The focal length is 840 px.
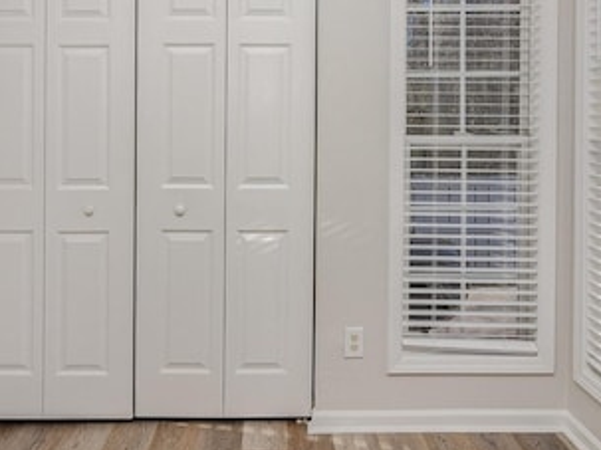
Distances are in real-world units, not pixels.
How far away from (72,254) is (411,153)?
5.05ft

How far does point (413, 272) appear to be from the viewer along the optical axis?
366 cm

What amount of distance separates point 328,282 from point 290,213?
13.4 inches

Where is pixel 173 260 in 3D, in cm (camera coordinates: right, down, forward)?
(-56, 15, 368)

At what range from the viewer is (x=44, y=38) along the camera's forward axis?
3.59m

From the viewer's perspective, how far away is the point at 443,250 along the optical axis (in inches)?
144

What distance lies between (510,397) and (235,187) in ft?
4.89

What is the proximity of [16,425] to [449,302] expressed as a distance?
196 cm

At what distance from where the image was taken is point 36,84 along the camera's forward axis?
360 cm

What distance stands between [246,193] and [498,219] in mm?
1089

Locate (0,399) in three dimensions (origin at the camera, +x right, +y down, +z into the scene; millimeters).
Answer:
(-1312, 762, 3701)

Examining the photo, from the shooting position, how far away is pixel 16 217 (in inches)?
144

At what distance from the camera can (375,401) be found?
367 centimetres

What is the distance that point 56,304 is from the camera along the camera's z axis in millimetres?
3692

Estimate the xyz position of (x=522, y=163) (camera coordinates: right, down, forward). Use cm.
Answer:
(95, -27, 362)

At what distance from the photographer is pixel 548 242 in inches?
142

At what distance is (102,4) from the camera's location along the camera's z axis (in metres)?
3.58

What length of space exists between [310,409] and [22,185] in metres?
1.59
